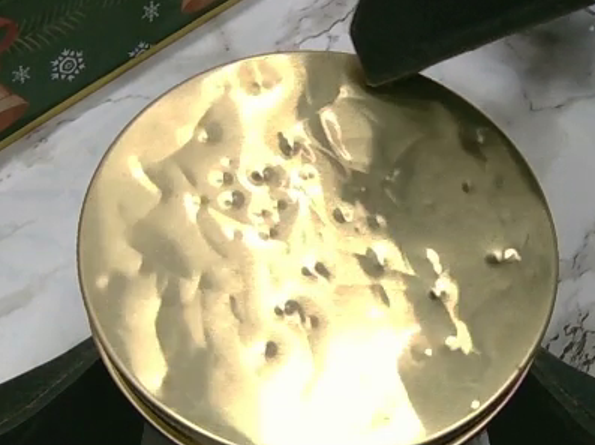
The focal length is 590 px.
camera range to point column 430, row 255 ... 10 centimetres
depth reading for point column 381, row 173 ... 11 centimetres
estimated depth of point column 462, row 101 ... 12 centimetres
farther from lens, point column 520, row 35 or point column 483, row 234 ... point column 520, row 35
